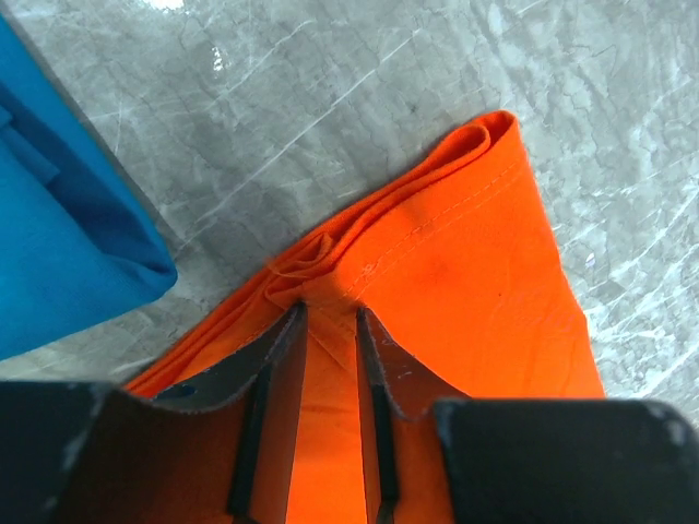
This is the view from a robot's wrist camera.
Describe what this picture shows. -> A dark two-jawed gripper is over a piece of folded orange fabric on a grey marbled surface, with some blue fabric off to the left.
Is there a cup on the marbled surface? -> No, there's no cup in view.
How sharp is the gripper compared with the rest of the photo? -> The dark gripper close to the camera is blurry, while the surface behind it is clearer.
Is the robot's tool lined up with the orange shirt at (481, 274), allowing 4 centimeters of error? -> No.
